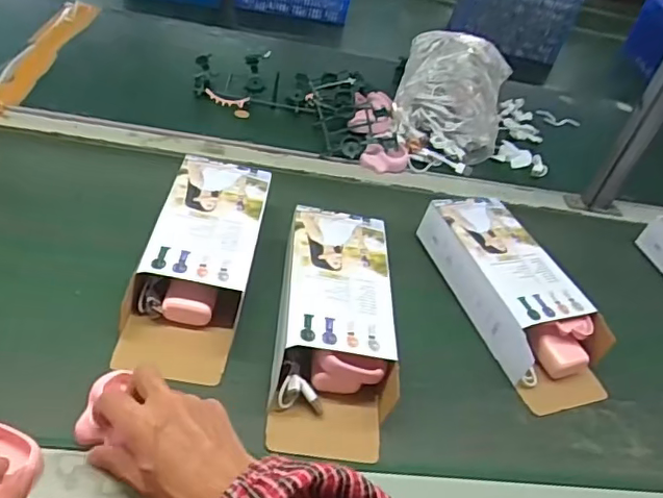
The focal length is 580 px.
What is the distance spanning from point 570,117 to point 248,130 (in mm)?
612

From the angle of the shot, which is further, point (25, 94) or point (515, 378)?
point (25, 94)

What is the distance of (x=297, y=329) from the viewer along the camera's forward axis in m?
0.491

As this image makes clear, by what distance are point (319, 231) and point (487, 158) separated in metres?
0.388

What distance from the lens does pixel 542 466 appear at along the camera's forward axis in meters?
0.515

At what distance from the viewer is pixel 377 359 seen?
0.493 metres

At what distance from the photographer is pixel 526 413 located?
545mm

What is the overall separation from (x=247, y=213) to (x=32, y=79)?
0.398 m

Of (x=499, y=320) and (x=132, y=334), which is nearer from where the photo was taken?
(x=132, y=334)

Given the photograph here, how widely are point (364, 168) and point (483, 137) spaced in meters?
0.209

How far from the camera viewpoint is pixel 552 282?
60.3 cm

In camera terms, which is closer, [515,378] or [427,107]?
[515,378]

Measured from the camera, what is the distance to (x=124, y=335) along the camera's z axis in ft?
1.690

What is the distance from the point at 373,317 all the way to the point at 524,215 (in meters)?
0.736

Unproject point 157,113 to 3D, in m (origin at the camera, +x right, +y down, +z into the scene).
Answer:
(-0.237, -0.186, 0.792)

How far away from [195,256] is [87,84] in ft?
1.295

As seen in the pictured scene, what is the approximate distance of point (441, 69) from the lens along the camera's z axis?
2.694 ft

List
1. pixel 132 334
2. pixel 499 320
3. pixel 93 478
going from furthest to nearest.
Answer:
pixel 499 320
pixel 132 334
pixel 93 478

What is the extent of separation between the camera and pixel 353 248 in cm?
58.1

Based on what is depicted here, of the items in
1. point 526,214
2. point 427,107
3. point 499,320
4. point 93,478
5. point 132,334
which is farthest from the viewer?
point 526,214

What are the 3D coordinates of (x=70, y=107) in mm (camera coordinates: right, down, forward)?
(-332, -179, 736)

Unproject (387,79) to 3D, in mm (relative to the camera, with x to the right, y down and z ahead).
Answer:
(100, -302, 1035)

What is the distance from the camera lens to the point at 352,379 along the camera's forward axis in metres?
0.493
